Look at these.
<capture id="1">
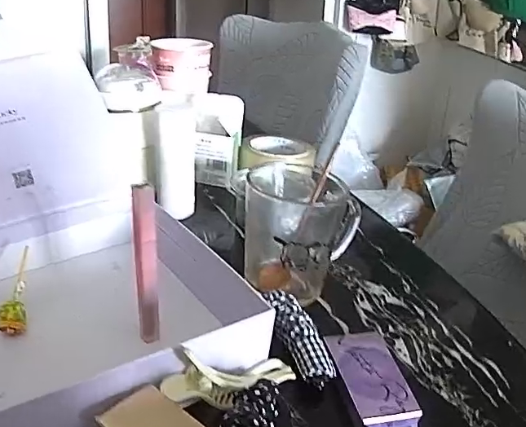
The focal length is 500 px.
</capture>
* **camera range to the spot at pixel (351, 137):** 233.9 cm
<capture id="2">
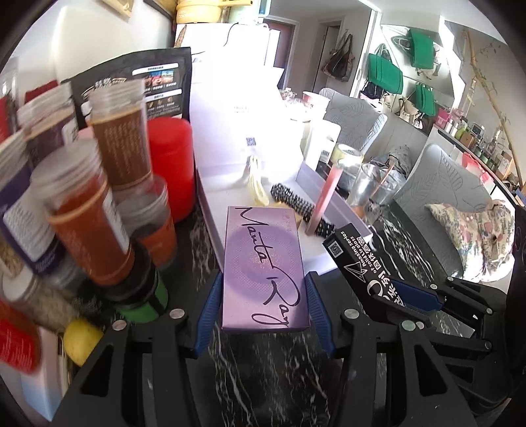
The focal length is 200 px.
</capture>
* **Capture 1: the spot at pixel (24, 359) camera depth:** 34.3 cm
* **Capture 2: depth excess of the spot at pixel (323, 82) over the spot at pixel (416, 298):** 222.3 cm
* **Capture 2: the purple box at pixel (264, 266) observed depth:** 12.0 cm
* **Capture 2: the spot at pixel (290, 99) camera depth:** 43.2 cm
